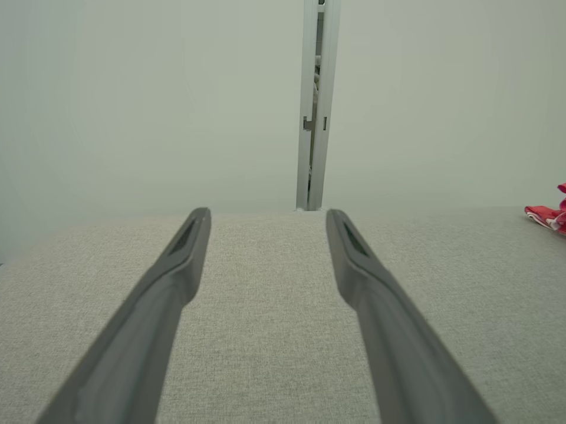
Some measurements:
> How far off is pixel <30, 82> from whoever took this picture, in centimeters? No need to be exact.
around 62 centimeters
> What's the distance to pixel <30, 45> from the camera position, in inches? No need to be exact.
around 23 inches
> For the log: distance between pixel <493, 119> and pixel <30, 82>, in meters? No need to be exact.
around 1.21 meters
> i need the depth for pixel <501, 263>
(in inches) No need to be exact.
around 15 inches
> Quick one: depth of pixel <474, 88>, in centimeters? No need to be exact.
around 77 centimeters
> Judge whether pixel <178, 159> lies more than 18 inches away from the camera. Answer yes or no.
yes
